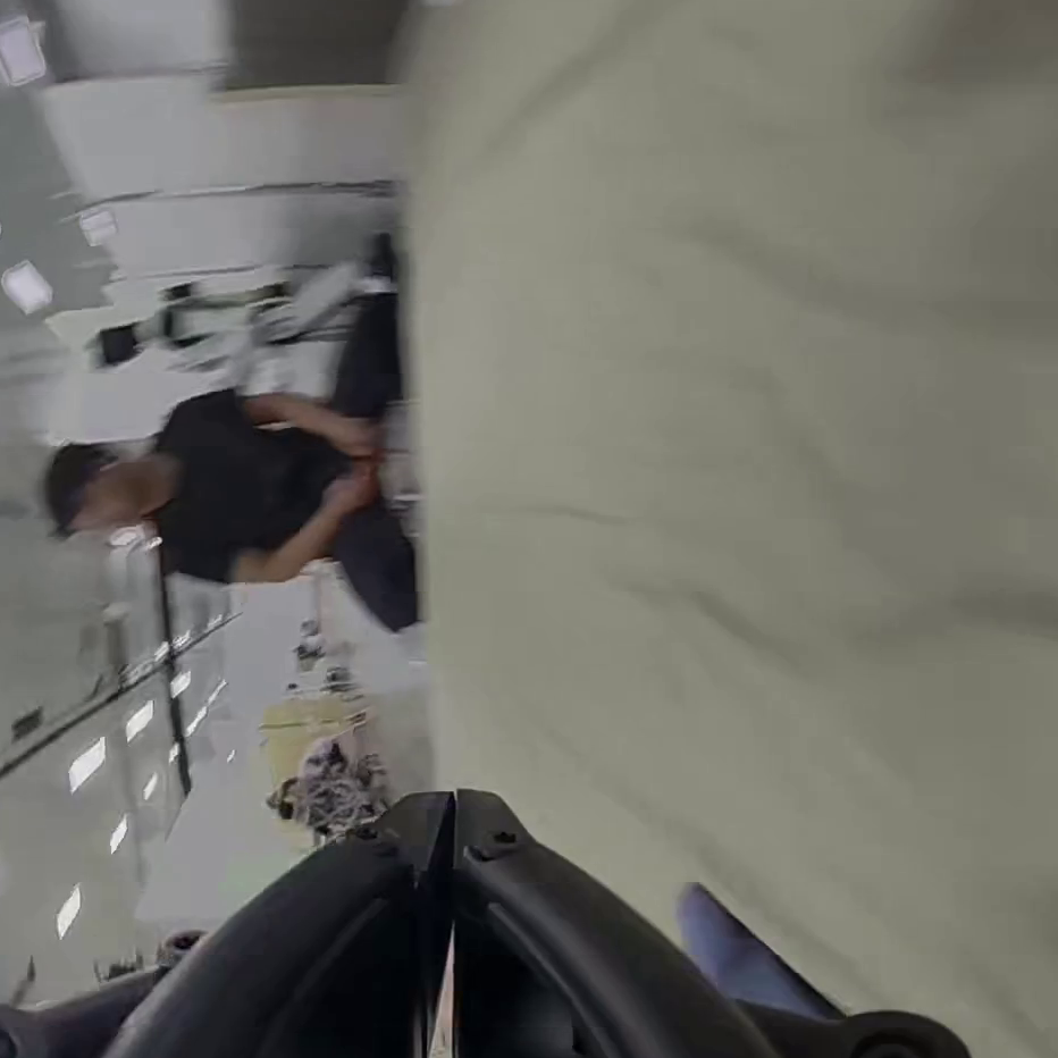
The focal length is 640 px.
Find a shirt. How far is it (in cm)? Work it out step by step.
Position in the image: (252, 485)
Opposite edges: (183, 573), (265, 428)
Size in pixels = √((265 − 183)² + (573 − 428)²) = 167 px
Physical size ≈ 41.6 cm
Depth = focal length × physical size / size in pixels = 640 × 41.6 / 167 = 159.4 cm
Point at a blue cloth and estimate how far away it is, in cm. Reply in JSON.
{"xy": [729, 951], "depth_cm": 25.8}
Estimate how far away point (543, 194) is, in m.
0.44
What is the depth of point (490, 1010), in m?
0.08
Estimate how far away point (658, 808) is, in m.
0.34
